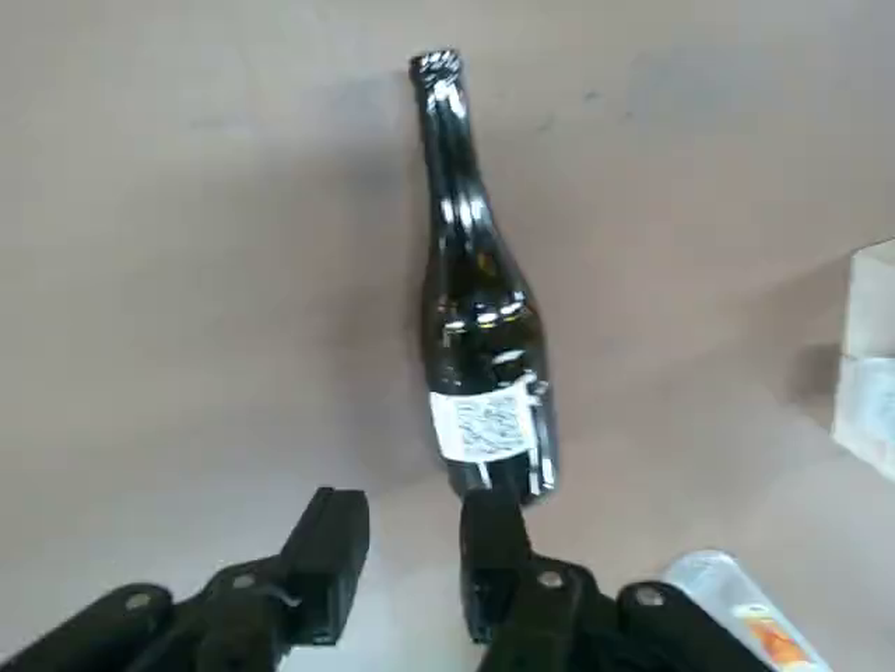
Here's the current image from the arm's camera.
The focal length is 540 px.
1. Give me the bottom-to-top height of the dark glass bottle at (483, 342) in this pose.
0.083 metres
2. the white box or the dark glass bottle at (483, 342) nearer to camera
The dark glass bottle
